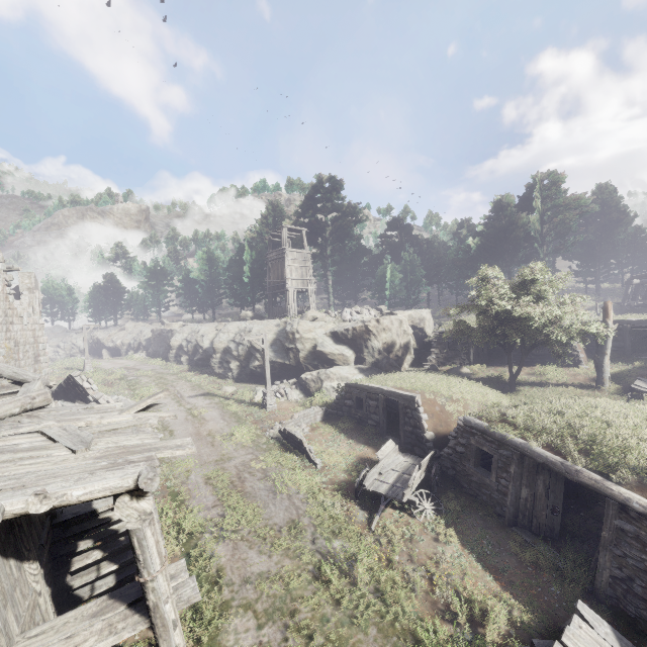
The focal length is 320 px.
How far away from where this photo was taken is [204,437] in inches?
655

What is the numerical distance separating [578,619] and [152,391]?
23.8m

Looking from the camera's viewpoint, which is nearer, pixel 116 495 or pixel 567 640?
pixel 116 495

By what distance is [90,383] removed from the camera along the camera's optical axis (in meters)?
19.1

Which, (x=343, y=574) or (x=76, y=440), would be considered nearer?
(x=76, y=440)

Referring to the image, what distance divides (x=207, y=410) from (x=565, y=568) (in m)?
17.8

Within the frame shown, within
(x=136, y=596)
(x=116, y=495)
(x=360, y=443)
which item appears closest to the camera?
(x=116, y=495)

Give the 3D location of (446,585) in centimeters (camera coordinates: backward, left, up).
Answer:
(-838, -318, -679)

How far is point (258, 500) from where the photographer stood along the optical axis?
38.3ft

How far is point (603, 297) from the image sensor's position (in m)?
46.7

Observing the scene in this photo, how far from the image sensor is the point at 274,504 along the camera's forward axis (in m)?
11.4

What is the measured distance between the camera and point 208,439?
53.8 ft

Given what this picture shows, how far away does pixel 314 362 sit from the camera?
2391 centimetres

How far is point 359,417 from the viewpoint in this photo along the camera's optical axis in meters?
17.8

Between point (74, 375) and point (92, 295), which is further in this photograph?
point (92, 295)

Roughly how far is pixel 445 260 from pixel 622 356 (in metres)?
27.4

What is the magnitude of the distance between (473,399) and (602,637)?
9798 mm

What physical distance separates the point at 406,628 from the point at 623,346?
2328 centimetres

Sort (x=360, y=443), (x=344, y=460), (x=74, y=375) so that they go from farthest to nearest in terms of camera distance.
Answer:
(x=74, y=375) > (x=360, y=443) > (x=344, y=460)

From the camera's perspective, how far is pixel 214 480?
508 inches

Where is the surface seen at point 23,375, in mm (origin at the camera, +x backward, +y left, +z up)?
(-11055, 10243, -1779)

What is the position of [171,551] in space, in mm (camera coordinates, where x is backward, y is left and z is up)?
(-9453, 4446, -6661)

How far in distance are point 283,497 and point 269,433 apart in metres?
5.39
